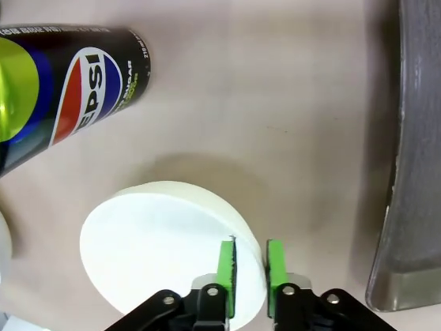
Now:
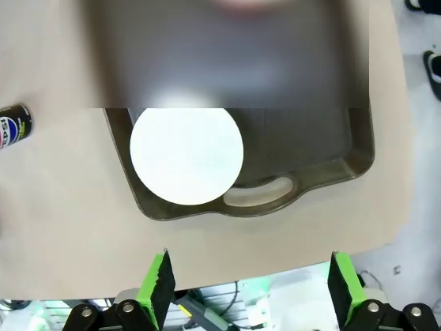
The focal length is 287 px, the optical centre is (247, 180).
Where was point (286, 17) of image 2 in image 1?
out of view
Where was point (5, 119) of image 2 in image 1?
[100, 57]
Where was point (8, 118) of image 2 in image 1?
[106, 56]
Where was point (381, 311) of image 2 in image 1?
on the gripper
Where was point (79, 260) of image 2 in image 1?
hidden
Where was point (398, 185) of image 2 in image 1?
out of view
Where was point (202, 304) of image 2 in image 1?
out of view
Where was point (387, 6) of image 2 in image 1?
out of view
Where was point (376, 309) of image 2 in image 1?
on the gripper
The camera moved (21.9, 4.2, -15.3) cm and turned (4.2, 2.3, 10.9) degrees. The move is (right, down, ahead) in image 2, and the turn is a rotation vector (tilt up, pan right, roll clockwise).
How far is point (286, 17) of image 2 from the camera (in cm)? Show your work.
Same point in image 1: out of view, so can't triangulate
Depth by eye: about 27.8 cm
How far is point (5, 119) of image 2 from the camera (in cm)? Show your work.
Same point in image 1: (100, 57)
Lens distortion: too large to triangulate
Depth by eye: about 25.2 cm
